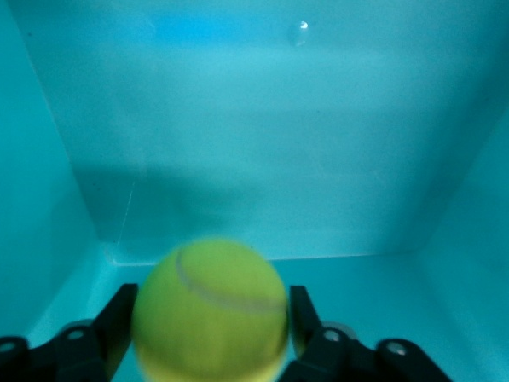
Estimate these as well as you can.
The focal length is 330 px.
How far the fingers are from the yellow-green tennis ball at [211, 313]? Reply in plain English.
Measured at the fingertips, my distance to the yellow-green tennis ball at [211, 313] is 4.5 cm.

